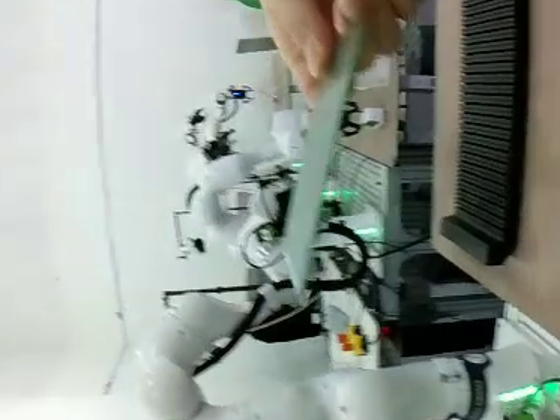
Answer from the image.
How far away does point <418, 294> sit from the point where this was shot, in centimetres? Roughly 209.5 cm.
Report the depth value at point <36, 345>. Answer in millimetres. Roughly 5398 mm from the viewpoint.
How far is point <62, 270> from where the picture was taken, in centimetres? Roughly 526.2 cm.
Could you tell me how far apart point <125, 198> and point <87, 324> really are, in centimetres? It's about 145.6 cm.
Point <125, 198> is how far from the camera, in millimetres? It's about 5185 mm away.
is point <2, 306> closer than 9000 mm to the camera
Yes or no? Yes.
